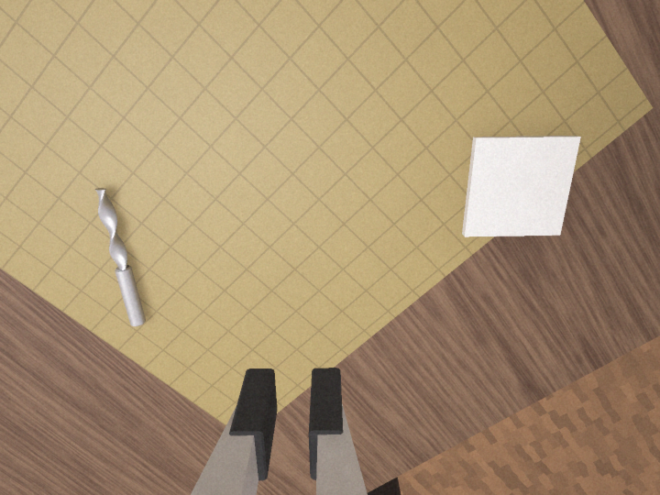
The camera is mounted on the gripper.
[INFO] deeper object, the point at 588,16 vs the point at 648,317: the point at 648,317
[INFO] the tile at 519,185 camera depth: 27.5 centimeters
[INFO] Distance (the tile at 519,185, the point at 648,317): 16.1 centimeters
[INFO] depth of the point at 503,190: 27.6 centimeters
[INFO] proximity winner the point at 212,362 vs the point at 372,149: the point at 372,149
